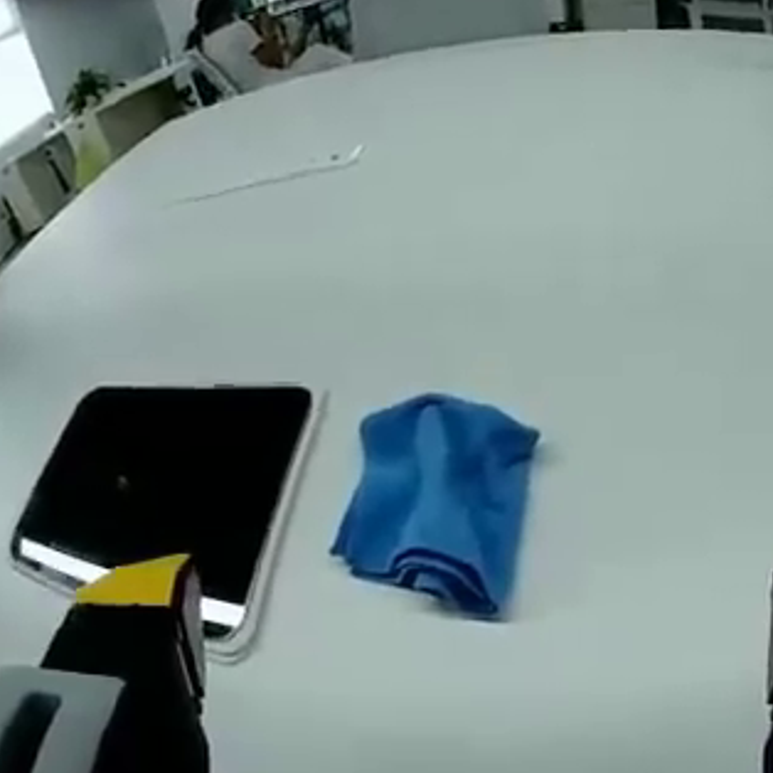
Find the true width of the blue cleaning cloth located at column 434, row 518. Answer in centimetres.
7.6 cm
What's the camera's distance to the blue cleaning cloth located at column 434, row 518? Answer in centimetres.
19.9 cm
